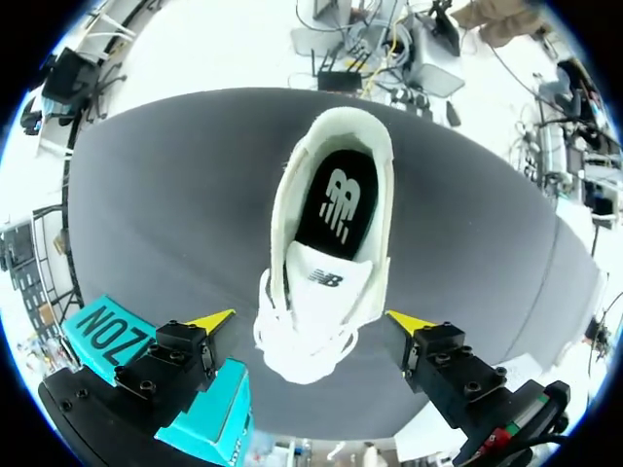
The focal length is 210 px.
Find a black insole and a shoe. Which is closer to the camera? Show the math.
Black insole: pixel (338, 209), depth ≈ 17.3 cm
Shoe: pixel (323, 287), depth ≈ 14.3 cm
Depths: 14.3 < 17.3
Closer: shoe
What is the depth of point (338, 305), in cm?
14.8
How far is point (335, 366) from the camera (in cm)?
26.6
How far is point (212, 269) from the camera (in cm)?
23.9
